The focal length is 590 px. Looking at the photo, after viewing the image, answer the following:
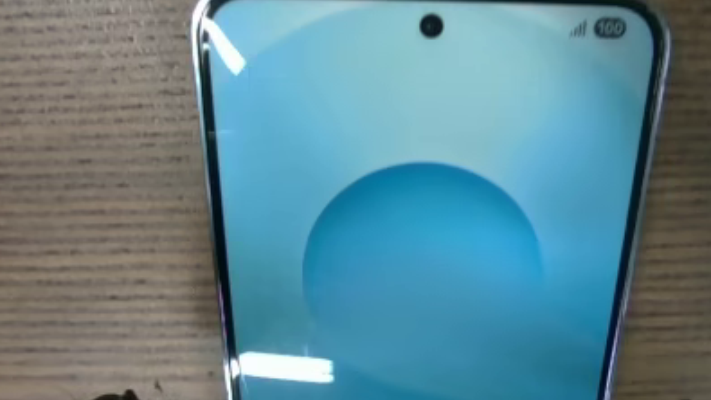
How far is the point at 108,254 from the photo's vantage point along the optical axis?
0.370 ft

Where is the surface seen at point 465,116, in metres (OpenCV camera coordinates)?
(0.017, -0.013, 0.091)

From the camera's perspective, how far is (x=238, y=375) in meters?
0.11

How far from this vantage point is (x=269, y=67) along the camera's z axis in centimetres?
9.3

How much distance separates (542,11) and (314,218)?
0.161ft

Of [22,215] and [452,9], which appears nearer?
[452,9]

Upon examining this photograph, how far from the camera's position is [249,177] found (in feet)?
0.32

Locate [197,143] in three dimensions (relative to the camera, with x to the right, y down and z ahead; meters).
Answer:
(-0.027, -0.010, 0.104)

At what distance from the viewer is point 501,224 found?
0.317 ft

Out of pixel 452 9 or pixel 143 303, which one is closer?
pixel 452 9

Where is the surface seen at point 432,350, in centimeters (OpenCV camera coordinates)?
(1.4, 2.8, 10.5)

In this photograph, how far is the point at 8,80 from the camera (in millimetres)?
105

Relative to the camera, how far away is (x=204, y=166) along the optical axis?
105 millimetres

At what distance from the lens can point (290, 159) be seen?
0.10 m

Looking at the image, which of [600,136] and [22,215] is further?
[22,215]

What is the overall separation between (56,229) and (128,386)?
3.4cm

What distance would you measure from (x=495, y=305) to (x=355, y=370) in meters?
0.03

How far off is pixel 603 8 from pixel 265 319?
0.08 meters

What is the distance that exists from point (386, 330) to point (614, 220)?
45 millimetres

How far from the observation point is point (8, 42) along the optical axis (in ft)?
0.34
